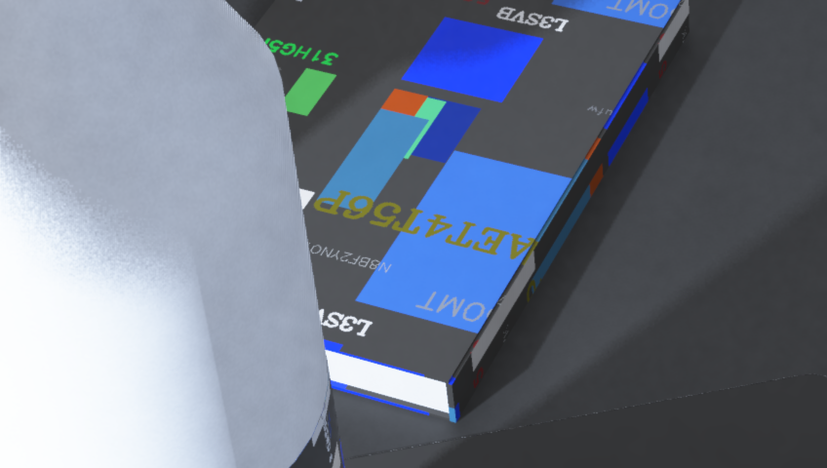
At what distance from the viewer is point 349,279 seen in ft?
2.540

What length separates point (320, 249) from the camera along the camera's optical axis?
0.785 metres

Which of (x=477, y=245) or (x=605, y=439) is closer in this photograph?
(x=605, y=439)

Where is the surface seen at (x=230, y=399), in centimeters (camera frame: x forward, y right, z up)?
(50.8, -3.6, -3.2)

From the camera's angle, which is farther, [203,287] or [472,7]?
[472,7]

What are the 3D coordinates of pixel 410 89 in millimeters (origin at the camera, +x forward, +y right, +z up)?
(837, -1, 47)

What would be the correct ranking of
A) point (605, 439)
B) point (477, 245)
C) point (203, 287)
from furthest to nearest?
point (477, 245) > point (605, 439) > point (203, 287)

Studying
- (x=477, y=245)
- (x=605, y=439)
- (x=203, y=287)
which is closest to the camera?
(x=203, y=287)

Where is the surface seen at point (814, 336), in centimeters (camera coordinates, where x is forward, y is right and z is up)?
(76.3, 11.8, -3.0)

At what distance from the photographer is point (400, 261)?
77.8cm

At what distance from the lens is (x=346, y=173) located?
31.87 inches

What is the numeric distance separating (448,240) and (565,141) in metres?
0.056

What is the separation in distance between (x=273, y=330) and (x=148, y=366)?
31 millimetres

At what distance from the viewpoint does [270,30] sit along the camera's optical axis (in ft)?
2.840

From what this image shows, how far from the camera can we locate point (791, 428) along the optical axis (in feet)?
2.384

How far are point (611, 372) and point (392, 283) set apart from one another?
70 mm

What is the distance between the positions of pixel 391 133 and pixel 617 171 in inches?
2.87

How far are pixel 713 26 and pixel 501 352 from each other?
0.165 metres

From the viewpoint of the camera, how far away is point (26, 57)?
0.459m

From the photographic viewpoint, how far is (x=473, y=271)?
772mm

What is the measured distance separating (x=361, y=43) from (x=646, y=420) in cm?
18.8

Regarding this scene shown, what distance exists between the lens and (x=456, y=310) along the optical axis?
0.760m
